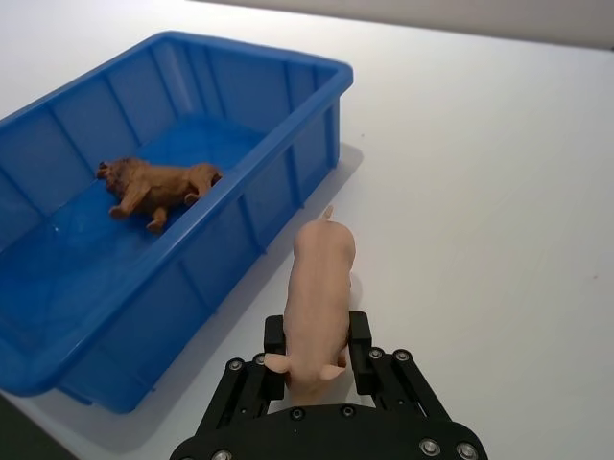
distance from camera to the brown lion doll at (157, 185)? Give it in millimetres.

251 mm.

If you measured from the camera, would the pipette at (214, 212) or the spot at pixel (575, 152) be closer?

Not in this picture.

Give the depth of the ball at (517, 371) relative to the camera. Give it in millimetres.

No ball visible.

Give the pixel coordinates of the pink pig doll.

(322, 278)

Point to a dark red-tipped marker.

No dark red-tipped marker in view.

